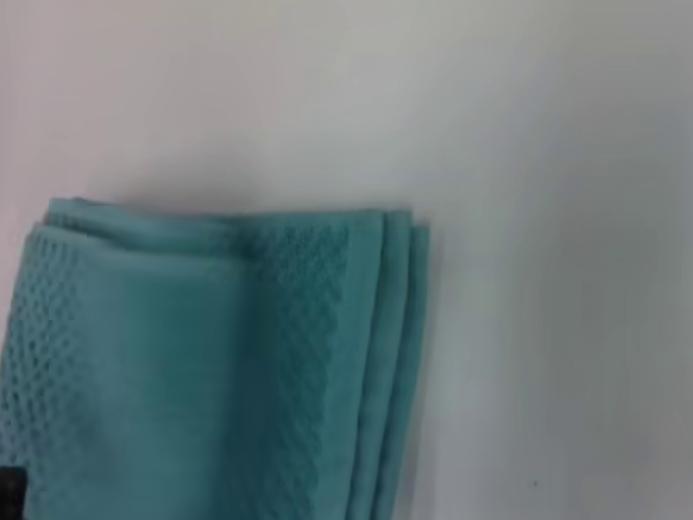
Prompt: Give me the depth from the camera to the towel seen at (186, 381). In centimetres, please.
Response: 25.4 cm

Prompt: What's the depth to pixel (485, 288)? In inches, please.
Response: 9.9 in

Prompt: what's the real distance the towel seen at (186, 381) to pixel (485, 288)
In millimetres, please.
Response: 107 mm

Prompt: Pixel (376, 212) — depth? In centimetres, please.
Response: 25.8 cm

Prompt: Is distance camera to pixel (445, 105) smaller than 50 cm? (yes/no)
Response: yes

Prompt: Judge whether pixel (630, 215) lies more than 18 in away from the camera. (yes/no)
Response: no

